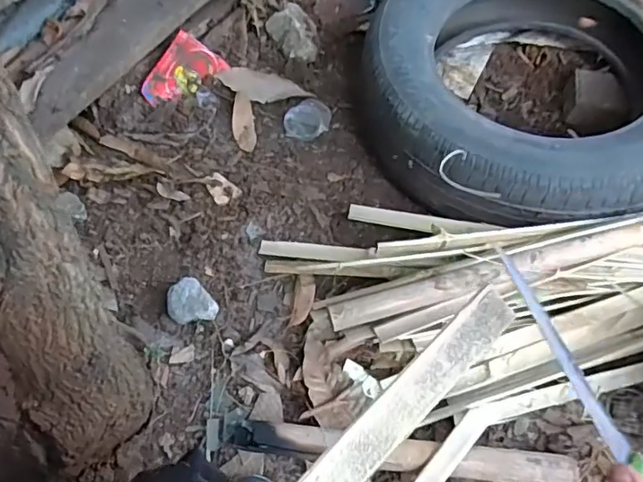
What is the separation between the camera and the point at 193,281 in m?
0.879

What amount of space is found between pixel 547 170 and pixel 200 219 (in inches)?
22.17

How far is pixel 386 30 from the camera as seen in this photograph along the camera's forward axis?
100.3 cm

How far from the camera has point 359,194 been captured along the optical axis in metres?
1.037

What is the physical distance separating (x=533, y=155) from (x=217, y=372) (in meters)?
0.575

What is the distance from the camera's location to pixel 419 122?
89.8 centimetres

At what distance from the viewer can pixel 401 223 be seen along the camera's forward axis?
3.116 feet

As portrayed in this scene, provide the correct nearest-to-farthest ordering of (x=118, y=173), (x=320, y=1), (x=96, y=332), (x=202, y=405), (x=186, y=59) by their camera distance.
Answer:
(x=96, y=332) → (x=202, y=405) → (x=118, y=173) → (x=186, y=59) → (x=320, y=1)

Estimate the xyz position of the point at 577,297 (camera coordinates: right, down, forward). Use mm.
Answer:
(388, 88, 866)

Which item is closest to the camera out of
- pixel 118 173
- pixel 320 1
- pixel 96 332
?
pixel 96 332

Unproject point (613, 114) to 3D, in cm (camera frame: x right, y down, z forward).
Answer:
(55.3, -23.8, 110.7)

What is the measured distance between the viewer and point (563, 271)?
0.849 metres

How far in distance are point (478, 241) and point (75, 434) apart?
1.965 ft

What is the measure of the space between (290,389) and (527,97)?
0.788 meters

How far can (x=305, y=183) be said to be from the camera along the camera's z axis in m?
1.041

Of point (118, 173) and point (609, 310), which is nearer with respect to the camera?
point (609, 310)

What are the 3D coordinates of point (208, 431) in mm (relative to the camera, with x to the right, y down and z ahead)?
(-164, 277, 780)

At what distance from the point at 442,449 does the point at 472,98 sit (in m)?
0.742

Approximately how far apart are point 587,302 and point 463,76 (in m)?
0.564

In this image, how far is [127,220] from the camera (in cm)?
98.6

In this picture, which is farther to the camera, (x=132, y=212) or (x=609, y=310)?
(x=132, y=212)

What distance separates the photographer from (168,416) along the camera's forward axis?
0.785 m
